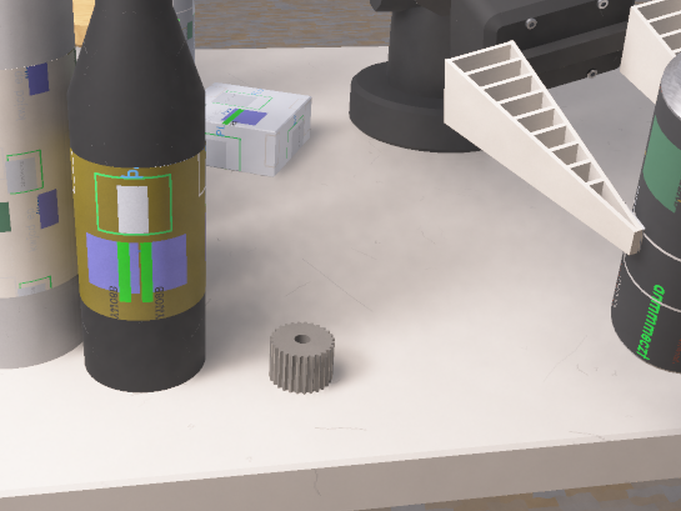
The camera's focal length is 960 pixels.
the point at [184, 220] depth (cm) ... 42
the gear at [301, 357] camera range (cm) ... 45
the bottle at [138, 150] camera depth (cm) ... 39
distance from camera to the box at [254, 128] (cm) ... 67
measured depth of the point at [645, 367] (cm) ... 50
the point at [14, 205] vs the point at [271, 186] farther ... point at [271, 186]
distance from the gear at [301, 357] to the point at [90, 347] (cm) ... 10
